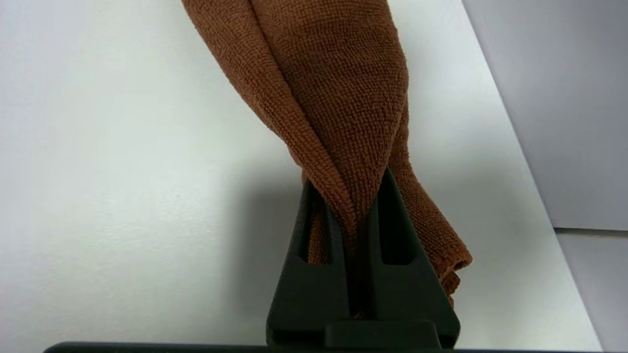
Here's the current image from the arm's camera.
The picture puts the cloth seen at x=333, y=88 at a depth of 108 mm.
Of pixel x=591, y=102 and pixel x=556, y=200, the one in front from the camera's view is pixel x=591, y=102.
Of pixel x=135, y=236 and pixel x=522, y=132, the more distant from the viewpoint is pixel x=522, y=132.
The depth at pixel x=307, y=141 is 103 mm.
